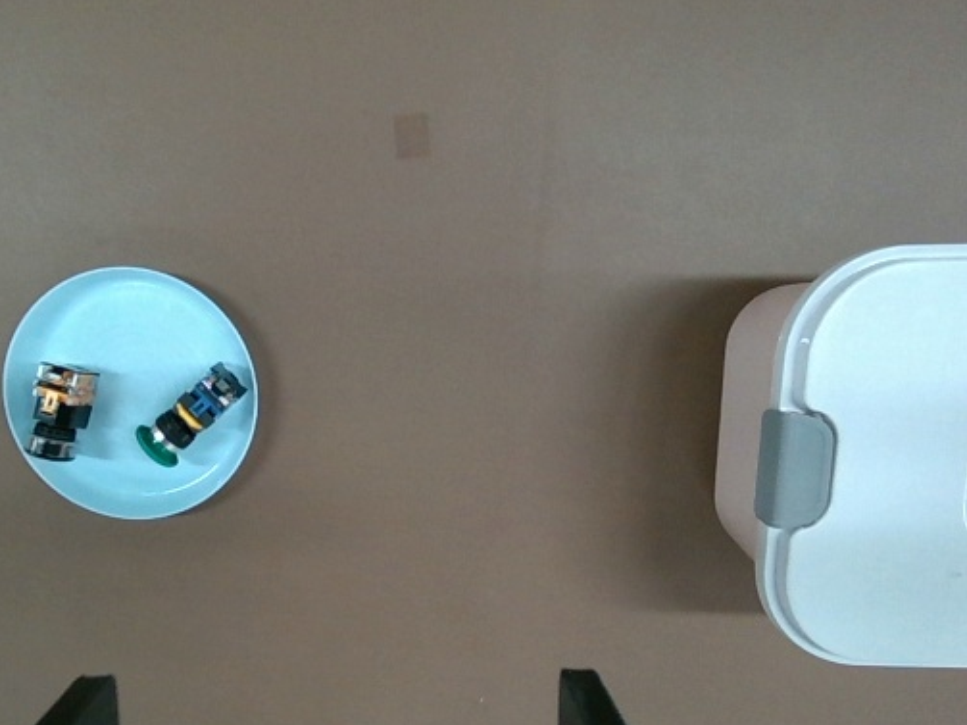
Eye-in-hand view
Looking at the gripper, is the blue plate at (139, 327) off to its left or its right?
left
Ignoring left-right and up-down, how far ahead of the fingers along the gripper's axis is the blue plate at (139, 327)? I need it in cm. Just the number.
38.8
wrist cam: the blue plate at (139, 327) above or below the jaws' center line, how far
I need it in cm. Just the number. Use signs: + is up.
8.5
